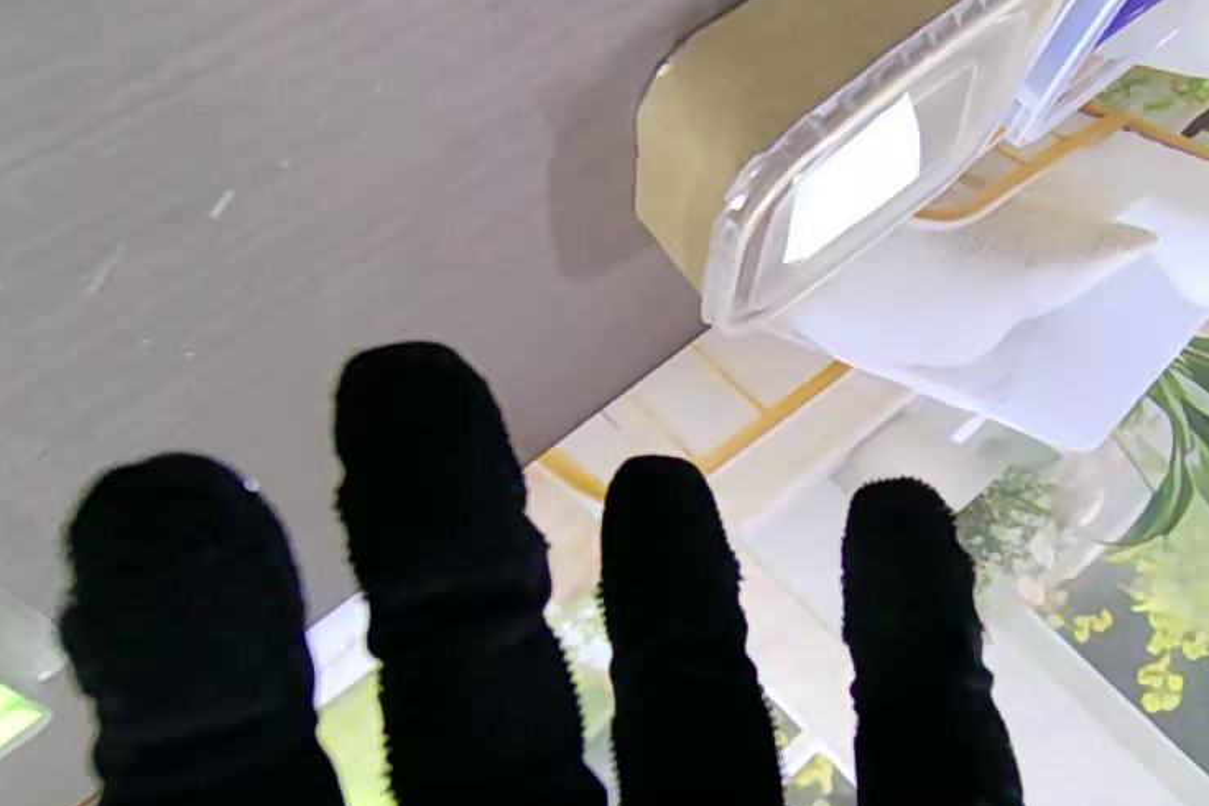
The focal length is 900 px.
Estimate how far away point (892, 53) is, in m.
0.294
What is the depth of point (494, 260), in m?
0.317
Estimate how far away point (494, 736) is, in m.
0.085
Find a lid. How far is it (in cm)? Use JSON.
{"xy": [935, 81], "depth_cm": 32.5}
